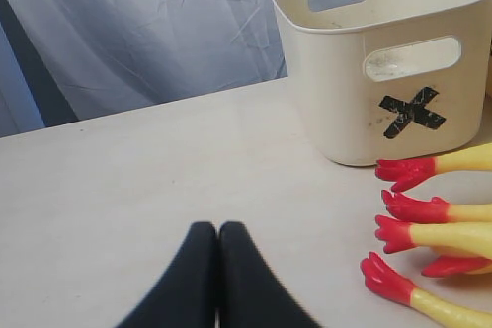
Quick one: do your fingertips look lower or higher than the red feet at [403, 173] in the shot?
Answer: Lower
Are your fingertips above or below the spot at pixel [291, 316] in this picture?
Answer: Above
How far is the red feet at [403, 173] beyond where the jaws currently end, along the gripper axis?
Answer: 19.7 centimeters
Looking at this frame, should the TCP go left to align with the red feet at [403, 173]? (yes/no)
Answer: No
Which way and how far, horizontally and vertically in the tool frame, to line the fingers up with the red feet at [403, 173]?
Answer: Right 12.6 centimeters; down 7.4 centimeters
